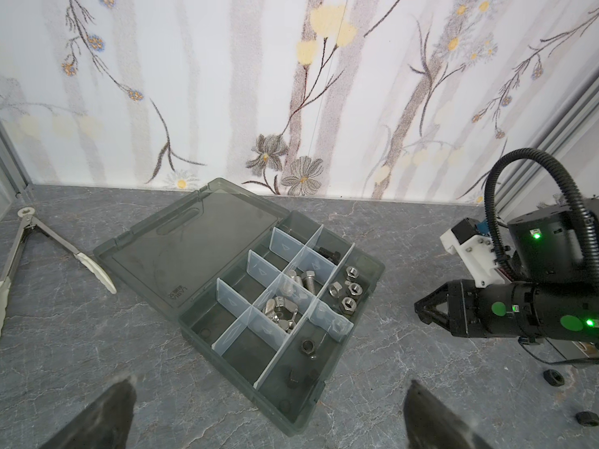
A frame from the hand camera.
Query: How far ahead of your fingertips is the silver screw located at (309, 274), counting only the way the gripper faces in centimeters? Digits only.
Result: 32.7
Query: lateral offset of the silver screw located at (309, 274) from the gripper fingers in centimeters? Digits only. Use signs: + is right.
Result: 7.5
Query: how far is the smoky-grey organizer box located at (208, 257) off the gripper centerline, left or right in centimeters? Digits only. Positive means right.
Result: -9.9
Query: Along the gripper's pointing direction, would the smoky-grey organizer box lie beyond a 18 cm advance? (Y/N)
Result: Y
